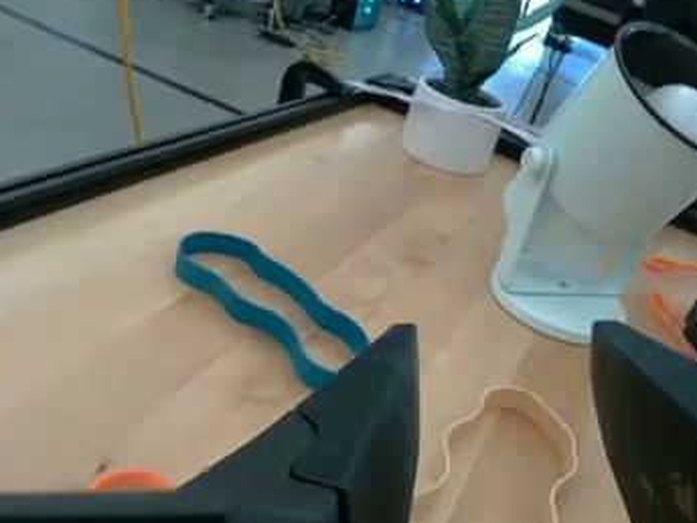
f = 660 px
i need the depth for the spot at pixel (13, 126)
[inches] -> 98.7 inches
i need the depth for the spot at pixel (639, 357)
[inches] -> 3.3 inches
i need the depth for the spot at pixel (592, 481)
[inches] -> 12.9 inches
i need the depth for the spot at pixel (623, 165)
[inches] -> 14.2 inches
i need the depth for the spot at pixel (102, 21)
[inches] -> 148.9 inches
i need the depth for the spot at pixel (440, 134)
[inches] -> 25.3 inches
